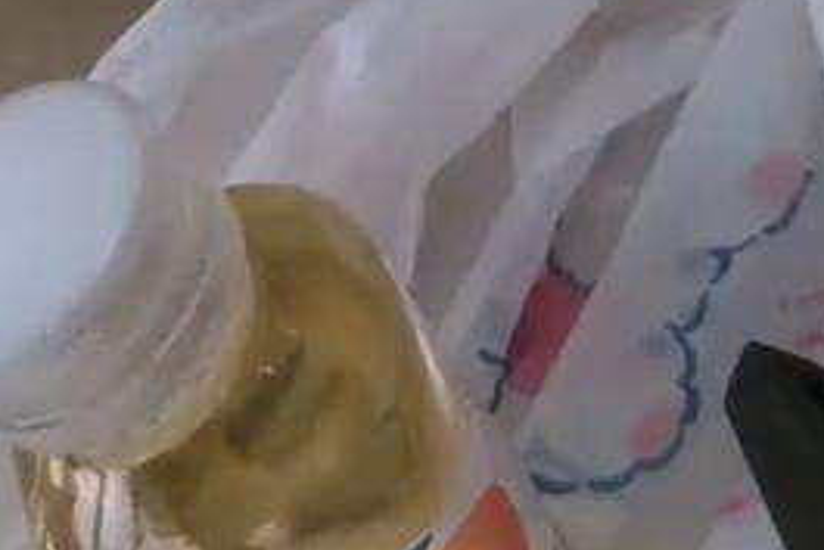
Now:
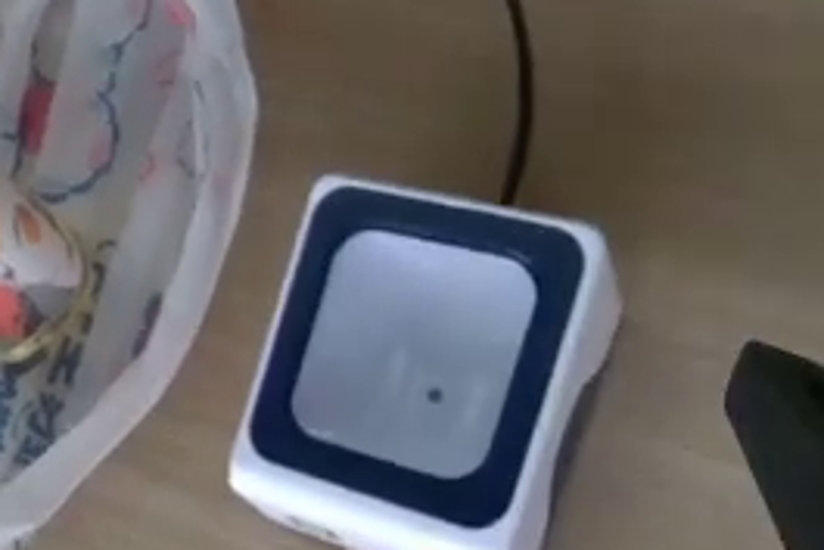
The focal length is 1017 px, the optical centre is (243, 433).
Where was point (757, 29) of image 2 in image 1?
out of view
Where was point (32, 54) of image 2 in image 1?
[555, 232]
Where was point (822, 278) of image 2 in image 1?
out of view
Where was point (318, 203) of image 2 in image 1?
out of view
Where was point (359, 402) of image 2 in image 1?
out of view
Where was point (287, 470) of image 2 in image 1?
out of view
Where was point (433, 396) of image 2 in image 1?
out of view
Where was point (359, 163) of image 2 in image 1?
out of view
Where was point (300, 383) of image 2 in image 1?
out of view
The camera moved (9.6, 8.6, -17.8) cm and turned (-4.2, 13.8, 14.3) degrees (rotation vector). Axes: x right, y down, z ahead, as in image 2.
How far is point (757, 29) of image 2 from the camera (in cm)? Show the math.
Match in image 1: out of view, so can't triangulate
Depth by eye ≈ 36.0 cm
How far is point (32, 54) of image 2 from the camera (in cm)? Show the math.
Match in image 1: (555, 232)
Lens distortion: small
Corrected for the turn = (555, 232) rotated by (4.2, -13.8, -14.3) degrees = (240, 123)
Parallax in x = 240 - 32 = 208 px
Pixels from centre = 240 - 243 = -3 px
Depth = (focal length · move right - pixels from centre · move ahead) / parallax = (1017 · 9.6 - (-3) · (-17.8)) / 208 = (9763.2 - 53.4) / 208 = 9709.8 / 208 = 46.7 cm
